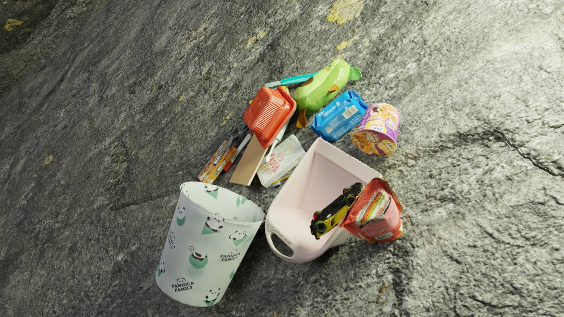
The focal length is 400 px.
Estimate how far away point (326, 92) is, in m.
1.12
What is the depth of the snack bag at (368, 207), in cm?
84.3
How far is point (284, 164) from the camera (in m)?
1.17
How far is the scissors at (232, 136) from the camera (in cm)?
130.5
